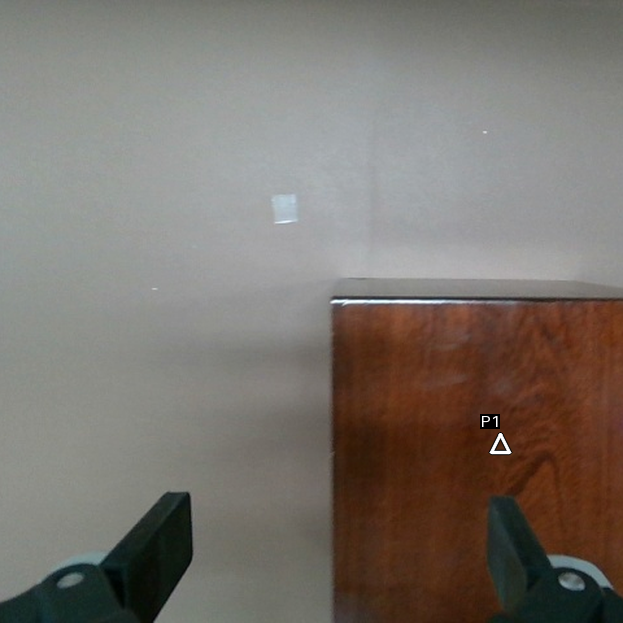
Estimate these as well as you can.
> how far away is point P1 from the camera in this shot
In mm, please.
360 millimetres
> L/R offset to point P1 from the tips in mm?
right by 102 millimetres
